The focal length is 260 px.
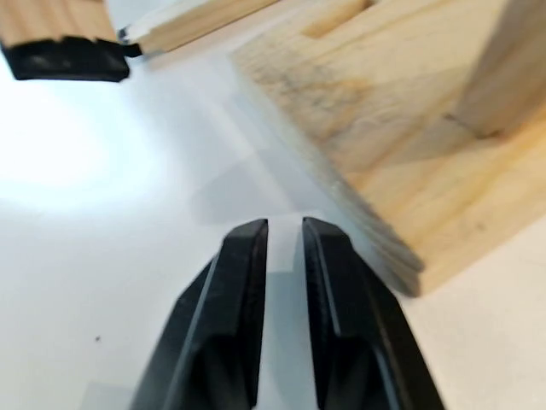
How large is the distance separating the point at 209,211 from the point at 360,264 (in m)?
0.07

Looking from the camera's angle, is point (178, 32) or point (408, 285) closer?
point (408, 285)

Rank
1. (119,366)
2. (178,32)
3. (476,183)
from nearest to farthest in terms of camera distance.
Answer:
(476,183), (119,366), (178,32)

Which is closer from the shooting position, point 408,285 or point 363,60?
point 408,285

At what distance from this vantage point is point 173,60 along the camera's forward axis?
20.8cm

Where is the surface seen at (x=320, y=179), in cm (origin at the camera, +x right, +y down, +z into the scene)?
(1.8, -1.5, 10.7)

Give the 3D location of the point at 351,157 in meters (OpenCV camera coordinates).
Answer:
(0.024, -0.019, 0.084)

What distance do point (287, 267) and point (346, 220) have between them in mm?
30

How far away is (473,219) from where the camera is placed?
6.7 centimetres

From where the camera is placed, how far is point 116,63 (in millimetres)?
98

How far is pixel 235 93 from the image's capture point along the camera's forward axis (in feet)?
0.54

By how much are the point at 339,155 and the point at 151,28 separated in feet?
0.66

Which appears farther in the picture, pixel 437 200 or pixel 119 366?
pixel 119 366

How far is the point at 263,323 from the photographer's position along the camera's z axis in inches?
3.16

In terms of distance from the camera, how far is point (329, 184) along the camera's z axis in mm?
99

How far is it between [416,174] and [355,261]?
0.03 meters

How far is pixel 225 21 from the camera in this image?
21.0cm

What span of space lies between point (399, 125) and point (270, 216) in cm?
5.8

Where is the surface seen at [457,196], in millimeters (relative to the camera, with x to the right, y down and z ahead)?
(47, -5, 67)

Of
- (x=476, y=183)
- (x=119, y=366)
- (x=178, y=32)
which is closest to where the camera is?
(x=476, y=183)

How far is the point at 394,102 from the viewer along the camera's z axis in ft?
0.29

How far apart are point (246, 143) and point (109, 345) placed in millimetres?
106

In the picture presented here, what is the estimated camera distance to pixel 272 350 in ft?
0.26
